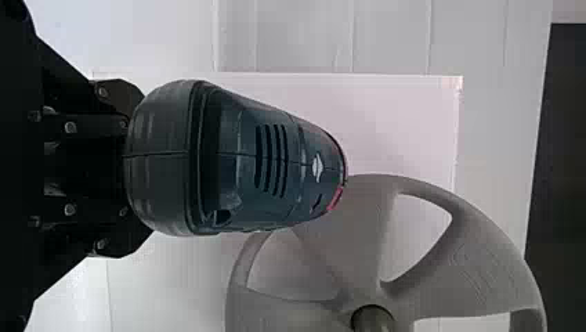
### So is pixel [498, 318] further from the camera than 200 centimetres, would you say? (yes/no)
No.

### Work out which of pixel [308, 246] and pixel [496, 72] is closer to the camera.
Pixel [308, 246].

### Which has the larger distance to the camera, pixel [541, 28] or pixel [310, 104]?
Pixel [541, 28].

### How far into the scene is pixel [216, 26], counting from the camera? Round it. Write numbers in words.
Eighty-five centimetres.

